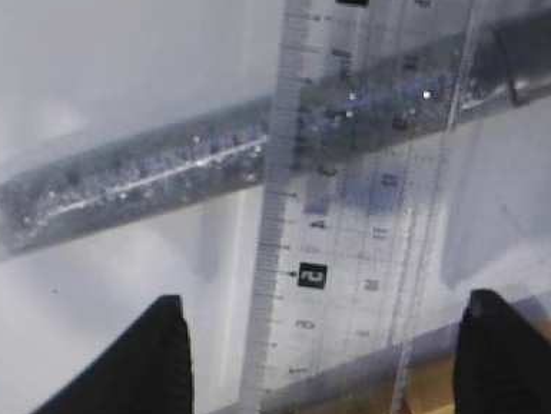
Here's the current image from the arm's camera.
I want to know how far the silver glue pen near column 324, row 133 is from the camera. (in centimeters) The distance between the lens and the silver glue pen near column 324, row 133 is 11.8 cm.
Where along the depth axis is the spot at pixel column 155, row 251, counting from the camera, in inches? The spot at pixel column 155, row 251 has a depth from the camera of 5.6 in.
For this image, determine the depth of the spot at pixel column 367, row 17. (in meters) Relative to the camera, the spot at pixel column 367, row 17 sits at a depth of 0.109 m.
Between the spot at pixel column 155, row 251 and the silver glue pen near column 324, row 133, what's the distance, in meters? Straight-line distance, the spot at pixel column 155, row 251 to the silver glue pen near column 324, row 133: 0.046 m.
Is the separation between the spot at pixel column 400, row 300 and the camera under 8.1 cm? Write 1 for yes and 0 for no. 0
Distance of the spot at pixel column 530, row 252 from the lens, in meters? Relative to the camera, the spot at pixel column 530, row 252 sits at a depth of 0.135 m.
